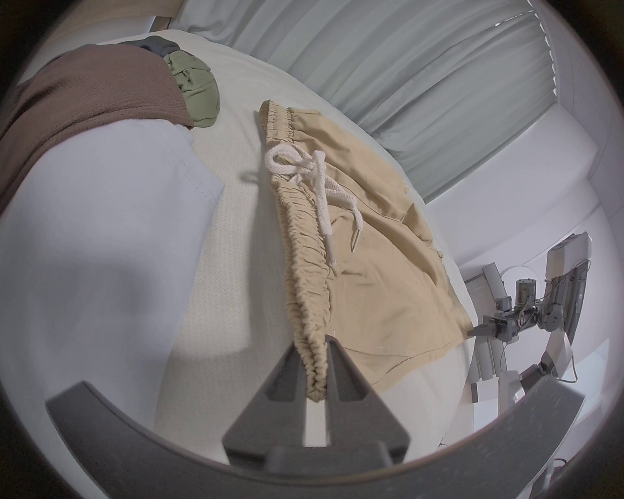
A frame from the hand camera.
[request] Range to the spot at pixel (306, 179) in millimeters? Leave out the unit.
[reply] 126
[request] For my depth test, please say which of the spot at pixel (456, 252) and the spot at pixel (354, 336) is the farther object.
[reply] spot at pixel (456, 252)
[request] Distance between the spot at pixel (443, 189) and the spot at pixel (306, 179) please
Measure in millimeters. Leave out the unit.
[reply] 2295
[request] So how far away from us is the spot at pixel (260, 261) in this picture in millimeters? Leave out the unit.
[reply] 108
[request] depth of the spot at pixel (443, 189)
Measure in millimeters. Leave out the unit.
[reply] 1646
